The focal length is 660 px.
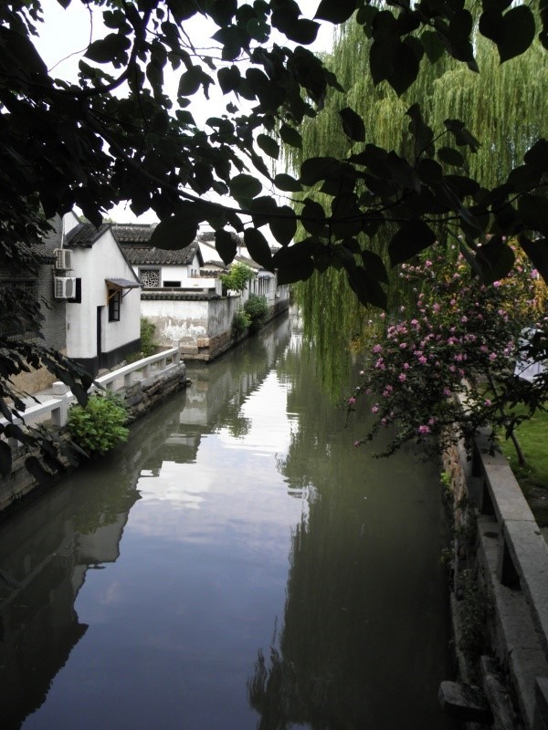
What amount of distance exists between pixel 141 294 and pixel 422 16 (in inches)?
754

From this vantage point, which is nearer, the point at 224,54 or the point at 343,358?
the point at 224,54

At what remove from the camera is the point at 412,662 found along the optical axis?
473cm

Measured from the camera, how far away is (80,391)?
6.51ft

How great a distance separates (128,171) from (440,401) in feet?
14.1

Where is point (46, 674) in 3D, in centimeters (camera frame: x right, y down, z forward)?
(-161, 219, 462)

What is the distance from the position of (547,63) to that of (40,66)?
7.12 meters

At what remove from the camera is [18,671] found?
4.65 meters

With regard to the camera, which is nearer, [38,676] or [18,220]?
[18,220]

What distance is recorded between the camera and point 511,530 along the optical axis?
3400 mm

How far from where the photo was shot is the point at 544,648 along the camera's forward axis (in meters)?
2.46

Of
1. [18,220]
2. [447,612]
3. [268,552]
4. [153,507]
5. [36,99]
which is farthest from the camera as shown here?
[153,507]

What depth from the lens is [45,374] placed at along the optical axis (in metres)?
11.9

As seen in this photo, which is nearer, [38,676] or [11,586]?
[11,586]

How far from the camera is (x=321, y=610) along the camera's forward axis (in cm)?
550

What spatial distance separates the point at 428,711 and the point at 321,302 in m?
5.27

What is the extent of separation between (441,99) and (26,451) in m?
6.64

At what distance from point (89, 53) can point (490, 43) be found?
6.79 m

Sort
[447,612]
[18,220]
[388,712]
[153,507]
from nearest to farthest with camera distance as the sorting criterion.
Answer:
[18,220], [388,712], [447,612], [153,507]

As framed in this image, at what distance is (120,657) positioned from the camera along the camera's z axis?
477cm

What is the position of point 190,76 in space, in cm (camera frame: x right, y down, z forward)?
(-23, -80, 180)

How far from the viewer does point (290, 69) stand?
173 centimetres

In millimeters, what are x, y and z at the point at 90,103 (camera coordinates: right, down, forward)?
(-682, -974, 2439)
